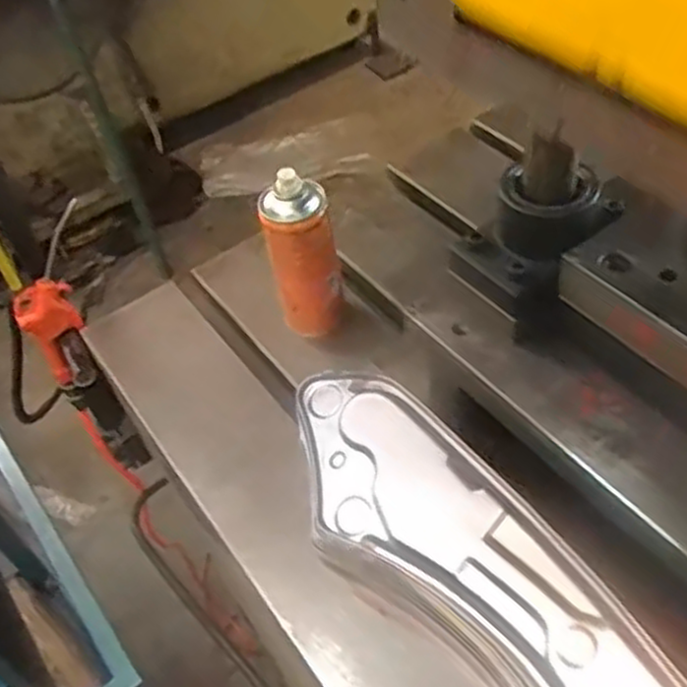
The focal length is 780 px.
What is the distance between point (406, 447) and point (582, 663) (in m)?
0.187

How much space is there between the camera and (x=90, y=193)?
254.7 centimetres

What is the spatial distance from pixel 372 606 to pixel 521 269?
0.294 m

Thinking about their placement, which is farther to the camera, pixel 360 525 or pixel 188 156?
pixel 188 156

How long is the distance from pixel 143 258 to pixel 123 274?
0.261 feet

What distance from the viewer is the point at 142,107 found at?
2656 millimetres

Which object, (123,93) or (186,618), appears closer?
(186,618)

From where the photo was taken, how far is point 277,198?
0.715 meters

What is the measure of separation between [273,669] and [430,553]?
4.345 ft

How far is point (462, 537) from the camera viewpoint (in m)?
0.548

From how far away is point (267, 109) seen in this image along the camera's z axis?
2.575 meters

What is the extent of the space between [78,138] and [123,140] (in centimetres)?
29.1

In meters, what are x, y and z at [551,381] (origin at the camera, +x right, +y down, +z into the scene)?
(0.151, 0.027, 0.565)

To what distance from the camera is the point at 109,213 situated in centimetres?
237.7

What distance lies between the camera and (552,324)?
0.564 meters

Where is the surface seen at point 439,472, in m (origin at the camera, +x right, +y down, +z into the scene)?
(0.070, 0.094, 0.570)

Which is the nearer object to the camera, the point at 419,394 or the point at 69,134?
the point at 419,394

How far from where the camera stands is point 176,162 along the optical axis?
8.877 feet

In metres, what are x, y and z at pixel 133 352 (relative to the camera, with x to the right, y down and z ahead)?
(-0.226, 0.010, 0.846)

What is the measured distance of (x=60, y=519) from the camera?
6.137 feet

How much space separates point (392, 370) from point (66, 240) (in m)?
1.849

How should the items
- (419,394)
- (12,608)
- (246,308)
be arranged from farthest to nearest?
1. (12,608)
2. (246,308)
3. (419,394)

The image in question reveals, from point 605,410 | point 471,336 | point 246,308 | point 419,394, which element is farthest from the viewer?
point 246,308
